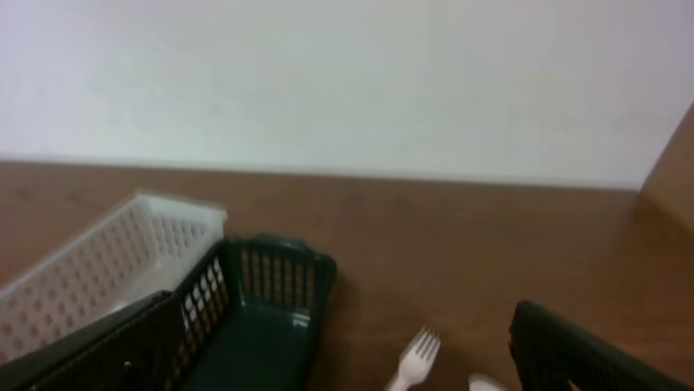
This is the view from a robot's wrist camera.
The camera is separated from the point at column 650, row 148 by 616 mm.
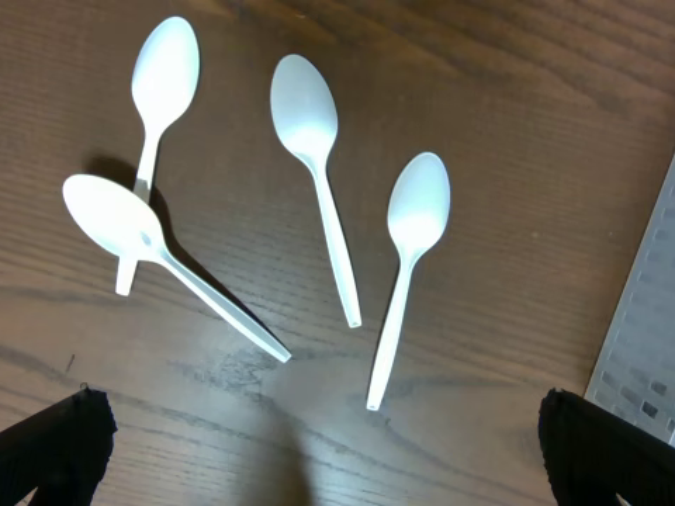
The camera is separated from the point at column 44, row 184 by 269 mm.
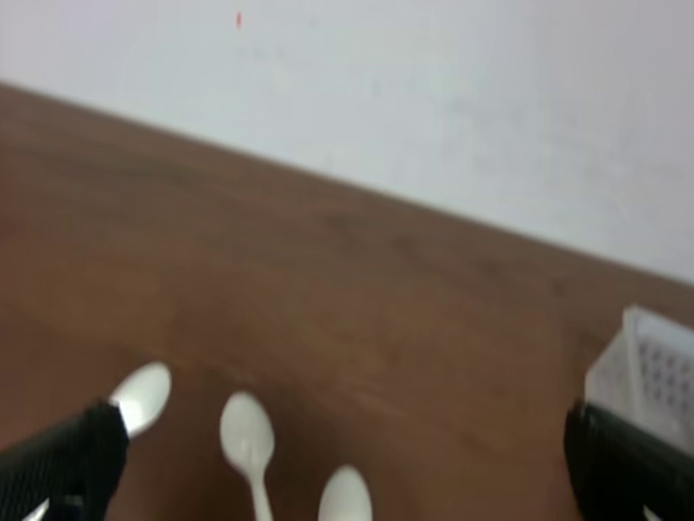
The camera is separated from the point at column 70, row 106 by 621 mm.
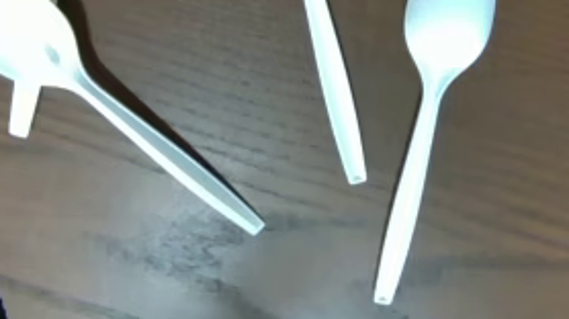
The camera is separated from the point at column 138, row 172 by 297 mm.
